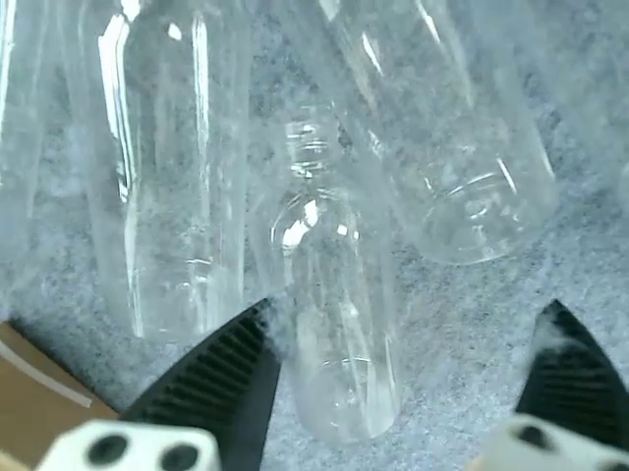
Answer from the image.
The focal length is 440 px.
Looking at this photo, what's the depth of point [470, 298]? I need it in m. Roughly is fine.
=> 0.17 metres
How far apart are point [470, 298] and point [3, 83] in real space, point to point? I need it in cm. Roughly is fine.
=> 17 centimetres
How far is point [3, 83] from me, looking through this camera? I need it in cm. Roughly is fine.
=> 12 centimetres
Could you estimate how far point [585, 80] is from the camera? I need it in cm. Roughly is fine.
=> 13 centimetres
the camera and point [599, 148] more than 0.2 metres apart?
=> nope
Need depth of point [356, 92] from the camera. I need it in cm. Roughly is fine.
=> 13 centimetres
